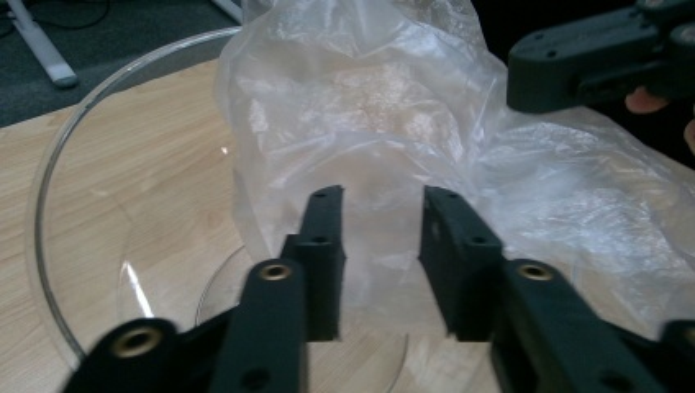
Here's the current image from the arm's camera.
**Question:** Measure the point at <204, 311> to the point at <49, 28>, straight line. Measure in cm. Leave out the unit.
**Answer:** 169.6

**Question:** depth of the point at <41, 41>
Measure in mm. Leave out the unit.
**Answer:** 1249

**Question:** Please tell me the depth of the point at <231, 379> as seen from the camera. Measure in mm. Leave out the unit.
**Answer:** 46

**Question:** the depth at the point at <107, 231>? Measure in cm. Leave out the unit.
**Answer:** 25.1

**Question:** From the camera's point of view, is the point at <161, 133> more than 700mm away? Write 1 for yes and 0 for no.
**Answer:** 0

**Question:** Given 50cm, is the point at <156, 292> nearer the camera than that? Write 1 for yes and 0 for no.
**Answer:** 1

